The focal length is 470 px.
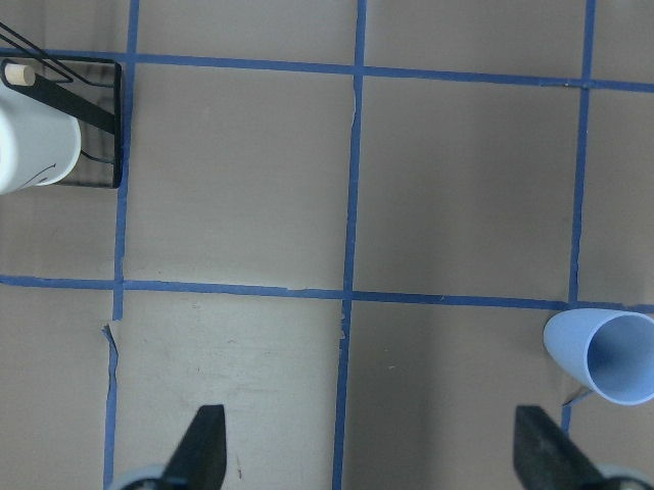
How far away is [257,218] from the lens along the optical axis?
502mm

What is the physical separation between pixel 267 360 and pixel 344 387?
0.09 meters

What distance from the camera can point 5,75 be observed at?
32.2 cm

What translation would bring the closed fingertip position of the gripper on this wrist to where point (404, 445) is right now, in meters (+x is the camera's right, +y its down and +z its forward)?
(0.067, 0.154, 0.343)

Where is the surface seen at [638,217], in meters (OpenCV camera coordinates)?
(0.331, -0.031, 0.507)

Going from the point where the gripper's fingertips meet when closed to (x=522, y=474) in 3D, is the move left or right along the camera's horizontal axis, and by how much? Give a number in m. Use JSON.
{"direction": "right", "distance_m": 0.045}

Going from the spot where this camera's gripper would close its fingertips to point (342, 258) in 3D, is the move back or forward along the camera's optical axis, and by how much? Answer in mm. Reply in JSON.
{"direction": "forward", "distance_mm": 343}

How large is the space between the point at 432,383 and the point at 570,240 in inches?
8.36

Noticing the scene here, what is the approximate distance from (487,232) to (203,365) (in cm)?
33.3

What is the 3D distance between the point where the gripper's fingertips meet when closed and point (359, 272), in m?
0.34

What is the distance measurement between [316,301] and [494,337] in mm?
193

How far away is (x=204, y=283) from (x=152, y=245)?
0.07 metres

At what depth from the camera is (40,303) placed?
498 millimetres

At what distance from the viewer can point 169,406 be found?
500mm

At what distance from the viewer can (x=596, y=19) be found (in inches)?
19.97

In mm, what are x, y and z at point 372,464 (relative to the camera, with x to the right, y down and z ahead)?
(45, 232, 503)

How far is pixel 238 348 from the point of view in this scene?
50.1cm

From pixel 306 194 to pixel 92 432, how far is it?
0.34m

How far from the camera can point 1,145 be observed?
34.1 centimetres

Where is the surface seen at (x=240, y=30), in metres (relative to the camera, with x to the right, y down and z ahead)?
(-0.094, -0.230, 0.502)

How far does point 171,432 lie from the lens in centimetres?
50.0

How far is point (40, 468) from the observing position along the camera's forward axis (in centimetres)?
49.8
